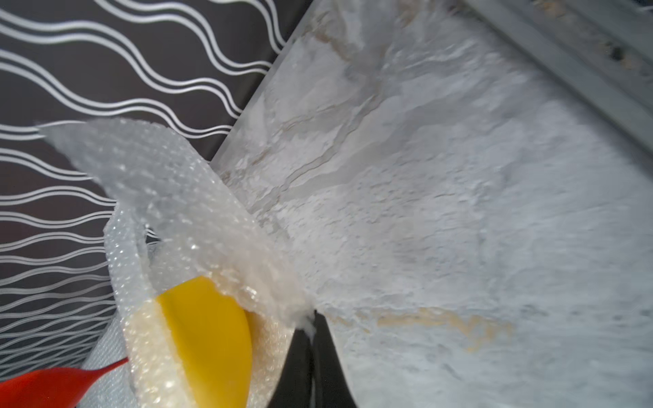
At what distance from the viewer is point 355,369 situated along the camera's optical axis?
0.531ft

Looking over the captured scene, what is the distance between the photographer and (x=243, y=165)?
22.5 cm

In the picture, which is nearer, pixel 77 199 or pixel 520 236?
pixel 520 236

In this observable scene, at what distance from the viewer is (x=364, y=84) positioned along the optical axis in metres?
0.157

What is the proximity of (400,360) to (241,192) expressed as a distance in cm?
18.3

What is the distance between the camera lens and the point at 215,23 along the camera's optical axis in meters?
0.179

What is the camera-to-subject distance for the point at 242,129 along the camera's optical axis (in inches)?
8.89

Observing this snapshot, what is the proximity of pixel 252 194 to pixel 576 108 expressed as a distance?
216mm

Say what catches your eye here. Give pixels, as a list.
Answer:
- yellow glass (205,339)

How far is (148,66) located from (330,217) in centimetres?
18.0

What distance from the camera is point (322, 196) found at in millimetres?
175

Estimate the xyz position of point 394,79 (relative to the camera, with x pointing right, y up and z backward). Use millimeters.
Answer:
(48, 73, -147)

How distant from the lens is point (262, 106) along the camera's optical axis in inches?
8.30

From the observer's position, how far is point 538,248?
111 millimetres

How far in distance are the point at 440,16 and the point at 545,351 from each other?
174mm

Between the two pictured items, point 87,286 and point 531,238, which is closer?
point 531,238

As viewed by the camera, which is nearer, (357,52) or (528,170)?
(528,170)

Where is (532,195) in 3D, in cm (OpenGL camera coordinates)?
(10.6, 0.3, -11.2)
